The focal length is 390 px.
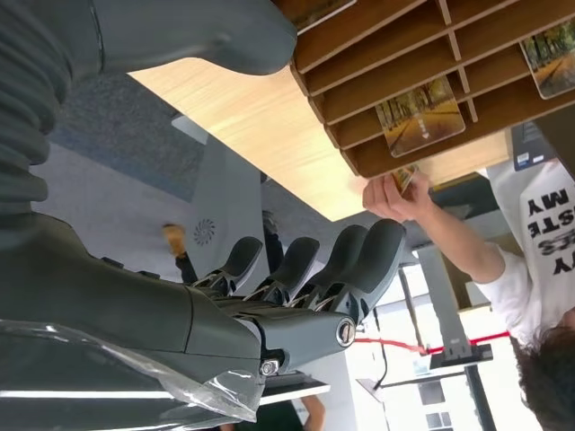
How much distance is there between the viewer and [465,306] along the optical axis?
7.628 feet

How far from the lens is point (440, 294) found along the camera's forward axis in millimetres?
3248

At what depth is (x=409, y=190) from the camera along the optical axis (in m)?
0.606

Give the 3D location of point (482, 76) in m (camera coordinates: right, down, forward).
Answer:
(0.134, -0.095, 0.259)

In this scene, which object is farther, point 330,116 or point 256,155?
point 256,155

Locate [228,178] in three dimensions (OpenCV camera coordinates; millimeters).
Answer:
(-195, -124, 1302)

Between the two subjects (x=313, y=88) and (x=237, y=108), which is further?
(x=237, y=108)

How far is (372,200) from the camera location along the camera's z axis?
24.28 inches

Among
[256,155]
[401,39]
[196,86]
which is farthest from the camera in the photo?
[256,155]

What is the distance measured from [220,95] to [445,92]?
226 millimetres

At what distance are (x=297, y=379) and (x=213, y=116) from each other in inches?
38.46

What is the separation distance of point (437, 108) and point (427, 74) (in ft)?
0.085

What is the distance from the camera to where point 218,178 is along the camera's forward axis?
131.2 centimetres

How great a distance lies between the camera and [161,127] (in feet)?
5.229

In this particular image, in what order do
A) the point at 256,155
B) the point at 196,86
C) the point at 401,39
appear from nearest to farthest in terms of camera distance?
the point at 401,39 < the point at 196,86 < the point at 256,155

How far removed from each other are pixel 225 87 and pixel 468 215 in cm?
293.8

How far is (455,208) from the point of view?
2777mm

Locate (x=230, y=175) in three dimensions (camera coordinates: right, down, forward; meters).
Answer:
(-0.190, -0.134, 1.312)

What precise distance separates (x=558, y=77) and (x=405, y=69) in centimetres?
9.6

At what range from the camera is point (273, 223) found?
252.7 cm

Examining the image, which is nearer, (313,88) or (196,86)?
(313,88)

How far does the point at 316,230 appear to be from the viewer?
274.7 cm

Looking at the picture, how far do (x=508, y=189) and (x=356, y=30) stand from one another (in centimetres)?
71.5
